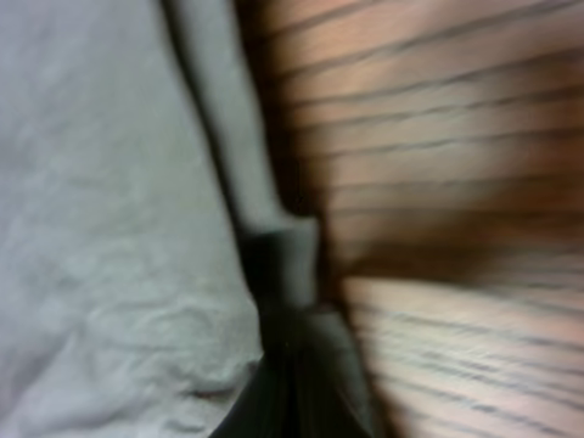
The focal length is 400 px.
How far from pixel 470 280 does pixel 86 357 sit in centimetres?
14.3

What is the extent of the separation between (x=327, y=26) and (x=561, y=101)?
53mm

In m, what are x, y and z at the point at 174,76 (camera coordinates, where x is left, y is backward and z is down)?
(0.034, -0.113, -0.041)

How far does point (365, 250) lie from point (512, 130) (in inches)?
1.78

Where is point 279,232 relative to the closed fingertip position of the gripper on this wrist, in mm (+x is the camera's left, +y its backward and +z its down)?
(3, -18, -30)

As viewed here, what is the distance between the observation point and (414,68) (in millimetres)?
88

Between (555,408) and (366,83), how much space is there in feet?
0.304

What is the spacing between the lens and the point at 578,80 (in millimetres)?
76

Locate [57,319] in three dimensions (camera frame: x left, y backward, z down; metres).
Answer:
(0.095, -0.159, 0.041)

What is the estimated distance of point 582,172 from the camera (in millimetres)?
80

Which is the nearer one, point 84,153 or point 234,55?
point 234,55

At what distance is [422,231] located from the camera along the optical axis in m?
0.099

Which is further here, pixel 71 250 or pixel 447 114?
pixel 71 250

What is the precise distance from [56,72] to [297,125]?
0.286 feet

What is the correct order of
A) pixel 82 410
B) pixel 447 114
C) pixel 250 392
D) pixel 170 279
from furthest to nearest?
1. pixel 82 410
2. pixel 170 279
3. pixel 447 114
4. pixel 250 392

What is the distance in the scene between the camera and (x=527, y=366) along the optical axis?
9.8 centimetres

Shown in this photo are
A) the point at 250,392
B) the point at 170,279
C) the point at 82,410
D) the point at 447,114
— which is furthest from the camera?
the point at 82,410

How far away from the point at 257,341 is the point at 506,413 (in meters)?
0.071

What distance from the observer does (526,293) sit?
92mm

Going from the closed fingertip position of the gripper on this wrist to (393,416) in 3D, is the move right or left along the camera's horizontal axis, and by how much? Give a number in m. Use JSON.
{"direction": "right", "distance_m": 0.031}

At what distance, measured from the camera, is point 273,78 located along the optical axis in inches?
4.09

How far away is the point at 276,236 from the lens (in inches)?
4.45

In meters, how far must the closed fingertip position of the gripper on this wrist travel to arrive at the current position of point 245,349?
0.033

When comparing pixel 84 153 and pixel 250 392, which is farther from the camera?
pixel 84 153

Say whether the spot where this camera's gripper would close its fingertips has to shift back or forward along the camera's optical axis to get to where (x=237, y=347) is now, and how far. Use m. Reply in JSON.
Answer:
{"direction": "forward", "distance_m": 0.030}

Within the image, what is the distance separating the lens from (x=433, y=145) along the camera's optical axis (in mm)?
91

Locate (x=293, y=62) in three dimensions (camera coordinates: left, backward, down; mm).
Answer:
(0, -100, -40)
